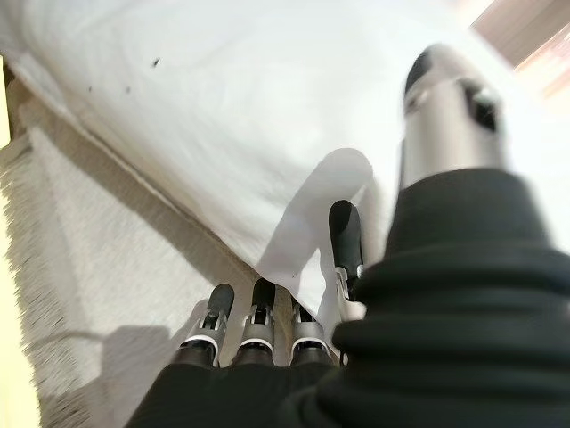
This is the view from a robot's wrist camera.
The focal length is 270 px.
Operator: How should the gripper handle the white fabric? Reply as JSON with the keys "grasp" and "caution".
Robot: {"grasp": "pinch a fold or the edge of the fabric between the thumb and fingers", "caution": "pull gently so the fabric does not slip or tear"}
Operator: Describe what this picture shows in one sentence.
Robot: A robot hand with black and silver fingers is reaching toward a large piece of white fabric lying beside a pale, fuzzy surface.
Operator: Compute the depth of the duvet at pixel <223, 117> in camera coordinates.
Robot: It's about 0.14 m away.
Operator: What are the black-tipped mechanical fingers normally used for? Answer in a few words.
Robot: Grasping and holding objects
